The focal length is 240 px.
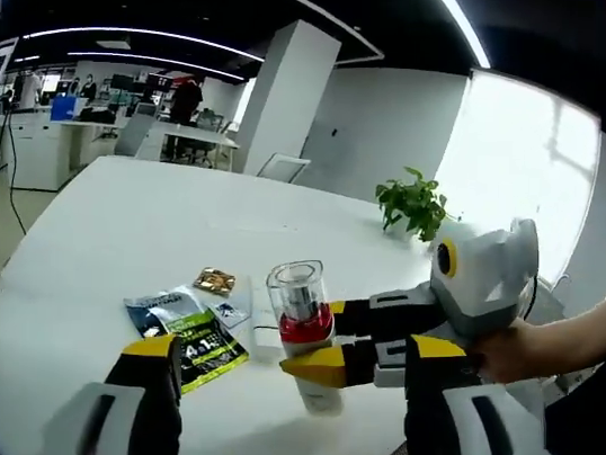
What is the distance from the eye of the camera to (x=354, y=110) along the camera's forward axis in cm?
321.1

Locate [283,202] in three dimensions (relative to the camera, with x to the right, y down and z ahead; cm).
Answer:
(-8.1, -10.4, 97.5)

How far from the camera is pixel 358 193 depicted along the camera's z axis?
10.245ft

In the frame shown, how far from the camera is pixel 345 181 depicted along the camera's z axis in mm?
3304

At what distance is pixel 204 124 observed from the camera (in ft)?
11.486

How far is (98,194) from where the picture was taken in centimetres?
47.6

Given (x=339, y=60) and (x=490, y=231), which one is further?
(x=339, y=60)

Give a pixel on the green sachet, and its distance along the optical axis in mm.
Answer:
[186,338], 256 mm

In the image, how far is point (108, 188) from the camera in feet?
1.732

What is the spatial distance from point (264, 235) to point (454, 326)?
53.4cm

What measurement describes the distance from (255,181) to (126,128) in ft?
5.023

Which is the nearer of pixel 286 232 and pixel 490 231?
pixel 490 231

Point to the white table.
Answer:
(87, 222)

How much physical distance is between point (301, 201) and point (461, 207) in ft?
6.520

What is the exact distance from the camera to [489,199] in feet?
6.136

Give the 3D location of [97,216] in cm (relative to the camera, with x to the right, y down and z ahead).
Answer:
(-46.9, -2.8, 39.4)

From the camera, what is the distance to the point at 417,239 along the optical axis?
1261 mm

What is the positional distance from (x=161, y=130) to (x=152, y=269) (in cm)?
222.9

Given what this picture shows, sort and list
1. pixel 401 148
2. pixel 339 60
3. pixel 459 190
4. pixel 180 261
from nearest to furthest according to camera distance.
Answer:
pixel 180 261 → pixel 459 190 → pixel 401 148 → pixel 339 60
